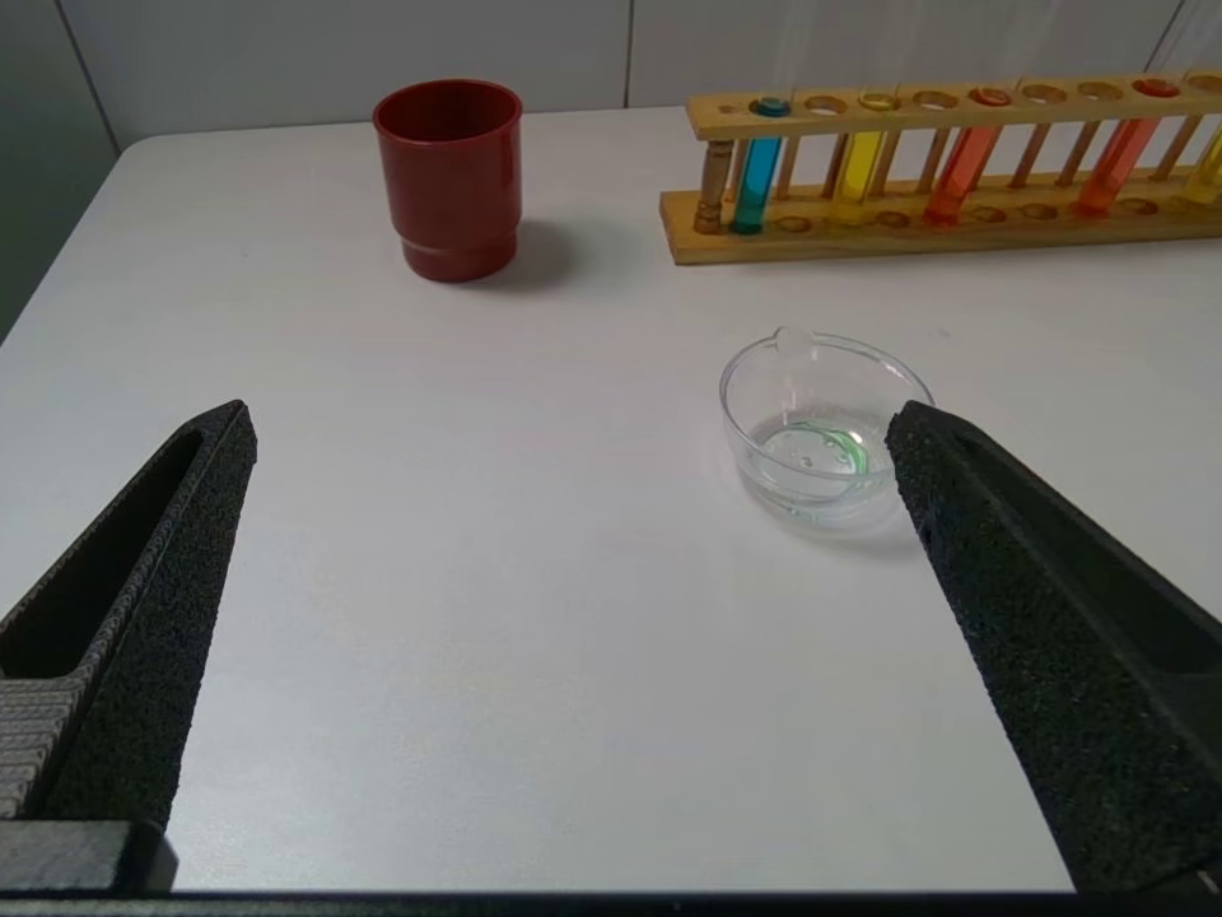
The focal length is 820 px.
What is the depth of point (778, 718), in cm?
29.4
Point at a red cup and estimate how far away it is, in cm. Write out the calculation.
Position in the image: (448, 119)
Endpoints: (448, 80), (448, 280)
Size in the image = 280 - 80 = 200 px
Real size ≈ 11.5 cm
Distance from the camera = focal length · real size / size in the image = 820 · 11.5 / 200 = 47.1 cm
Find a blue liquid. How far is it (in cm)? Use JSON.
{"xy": [765, 148], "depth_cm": 44.4}
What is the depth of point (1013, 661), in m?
0.095
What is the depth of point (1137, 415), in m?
0.388
